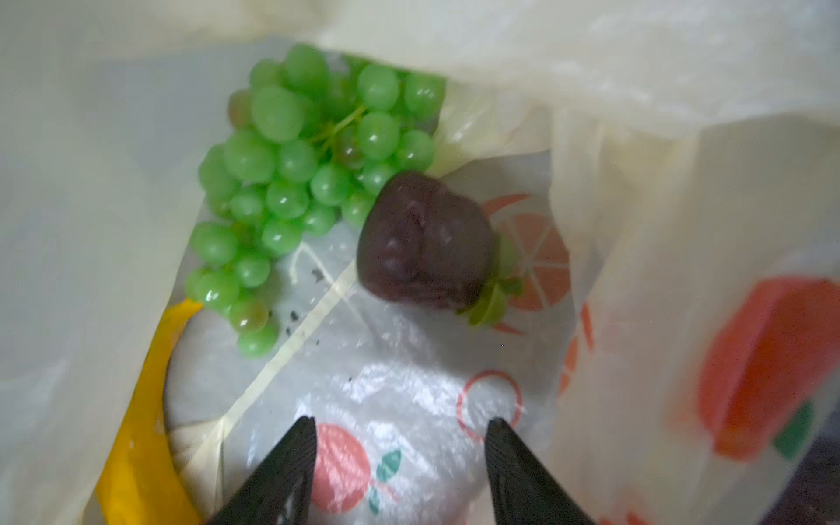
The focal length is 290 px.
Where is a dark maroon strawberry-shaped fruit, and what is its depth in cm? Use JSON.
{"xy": [422, 241], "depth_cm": 10.5}
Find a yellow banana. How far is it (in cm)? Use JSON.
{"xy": [141, 432], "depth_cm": 16.0}
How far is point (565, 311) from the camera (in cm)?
14.4
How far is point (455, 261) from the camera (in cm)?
10.7
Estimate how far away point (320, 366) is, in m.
0.16
